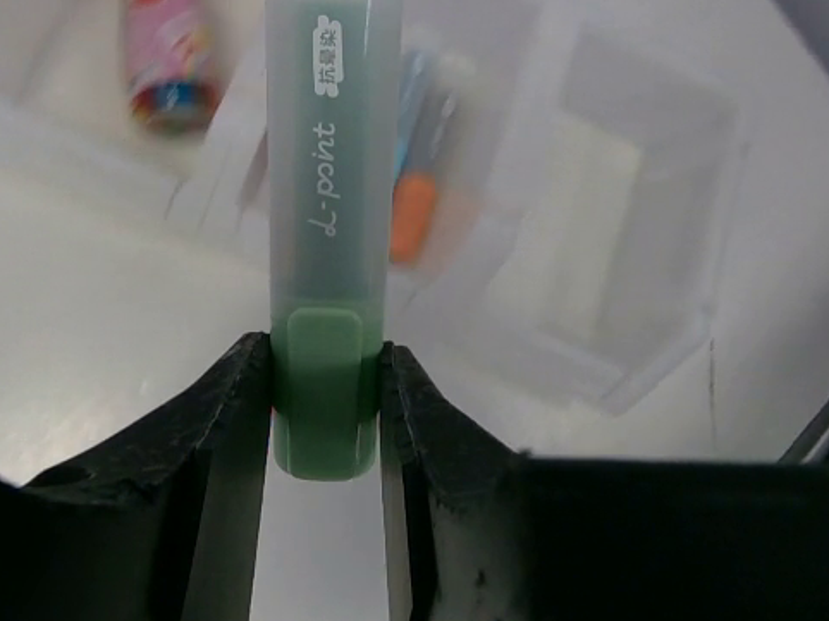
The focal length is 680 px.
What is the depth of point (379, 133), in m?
0.12
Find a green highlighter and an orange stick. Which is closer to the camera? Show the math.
Green highlighter: pixel (332, 121), depth ≈ 11.6 cm
Orange stick: pixel (411, 217), depth ≈ 35.8 cm
Comparison: 11.6 < 35.8
Closer to the camera: green highlighter
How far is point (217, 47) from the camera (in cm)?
36.1
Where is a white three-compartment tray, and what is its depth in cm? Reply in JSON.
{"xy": [540, 54], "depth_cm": 32.3}
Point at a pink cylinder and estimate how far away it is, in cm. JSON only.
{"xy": [165, 7], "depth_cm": 31.5}
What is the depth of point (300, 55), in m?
0.11
